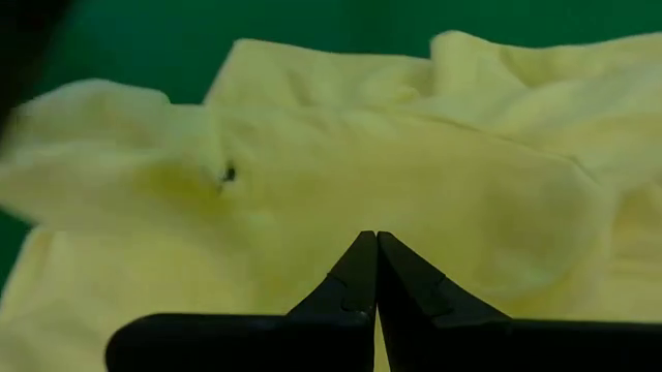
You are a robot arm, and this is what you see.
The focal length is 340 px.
Does the camera see pixel x=199, y=29 at a greater distance than pixel x=338, y=296? Format: JSON
Answer:
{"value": true}
Would you say pixel x=390, y=351 or pixel x=364, y=303 is farther from the camera? Format: JSON
Answer:
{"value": "pixel x=390, y=351"}
depth from camera for pixel x=158, y=26
(in centimetres) Format: JSON
Answer:
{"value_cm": 24.2}
how far between pixel x=158, y=26 and pixel x=379, y=246
(in centimetres) Format: JSON
Answer:
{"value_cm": 24.6}
